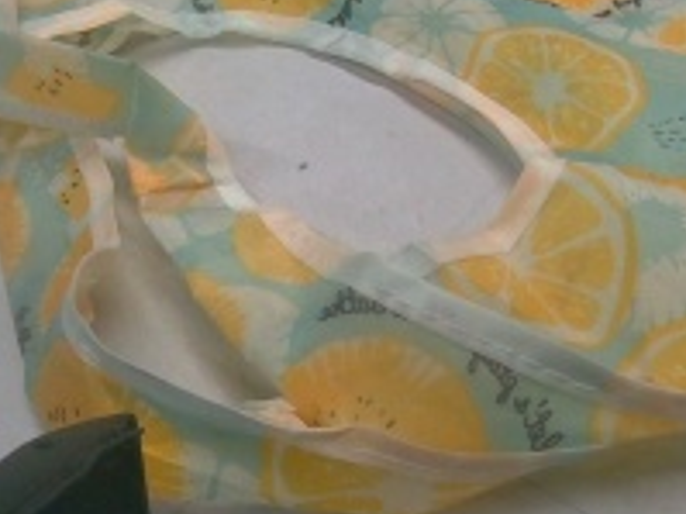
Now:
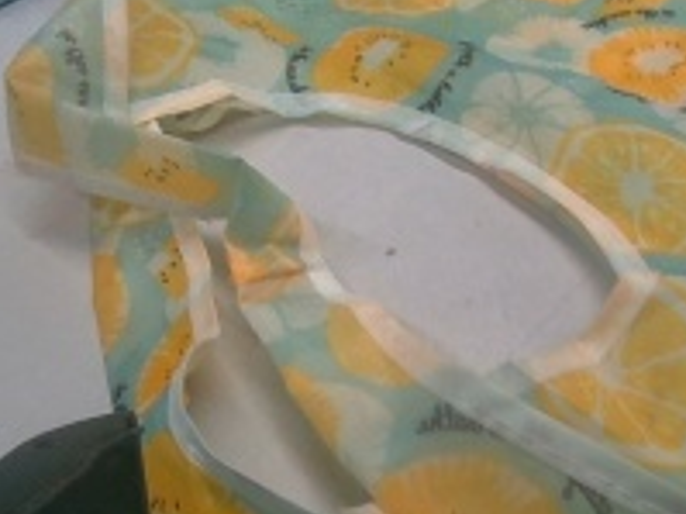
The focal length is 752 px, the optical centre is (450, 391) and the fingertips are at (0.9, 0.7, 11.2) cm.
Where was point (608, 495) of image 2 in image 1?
[512, 366]
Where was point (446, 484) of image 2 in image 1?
[350, 369]
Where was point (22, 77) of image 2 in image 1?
out of view
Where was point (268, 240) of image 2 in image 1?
[171, 152]
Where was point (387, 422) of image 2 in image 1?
[292, 315]
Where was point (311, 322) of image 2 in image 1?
[217, 229]
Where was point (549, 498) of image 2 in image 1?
[454, 374]
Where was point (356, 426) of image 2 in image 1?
[262, 323]
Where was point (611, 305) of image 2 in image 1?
[519, 192]
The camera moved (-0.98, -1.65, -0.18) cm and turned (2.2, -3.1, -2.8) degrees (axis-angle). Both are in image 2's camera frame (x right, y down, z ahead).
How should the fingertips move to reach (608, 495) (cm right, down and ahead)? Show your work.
In image 1: (512, 366)
Lens distortion: small
Corrected for the turn = (512, 366) rotated by (-2.2, 3.1, 2.8) degrees = (554, 399)
Parallax in y = 399 - 495 = -96 px
Pixels from centre = 399 - 391 = 8 px
Depth = (focal length * move down - pixels from centre * move ahead) / parallax = (752 * (-1.65) - 8 * (-0.18)) / (-96) = (-1240.8 - (-1.44)) / (-96) = -1239.36 / (-96) = 12.9 cm
Right of the camera = (x - centre x) * depth / focal length = (608 - 450) * 12.9 / 752 = 2.7 cm
Down from the camera = (y - centre y) * depth / focal length = (495 - 391) * 12.9 / 752 = 1.8 cm
Offset = (right, down, depth) - fingertips = (2.7, 1.8, 12.9) - (0.9, 0.7, 11.2) = (1.8, 1.1, 1.7) cm
Between the fingers? maybe
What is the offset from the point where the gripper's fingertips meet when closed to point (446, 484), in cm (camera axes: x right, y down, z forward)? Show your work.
In image 1: (350, 369)
Lens distortion: small
Corrected for the turn = (350, 369) rotated by (-2.2, 3.1, 2.8) degrees = (392, 394)
Parallax in y = 394 - 484 = -90 px
Pixels from centre = 394 - 391 = 3 px
Depth = (focal length * move down - pixels from centre * move ahead) / parallax = (752 * (-1.65) - 3 * (-0.18)) / (-90) = (-1240.8 - (-0.54)) / (-90) = -1240.26 / (-90) = 13.8 cm
Right of the camera = (x - centre x) * depth / focal length = (446 - 450) * 13.8 / 752 = -0.1 cm
Down from the camera = (y - centre y) * depth / focal length = (484 - 391) * 13.8 / 752 = 1.7 cm
Offset = (right, down, depth) - fingertips = (-0.1, 1.7, 13.8) - (0.9, 0.7, 11.2) = (-1.0, 1.0, 2.6) cm
Between the fingers? no
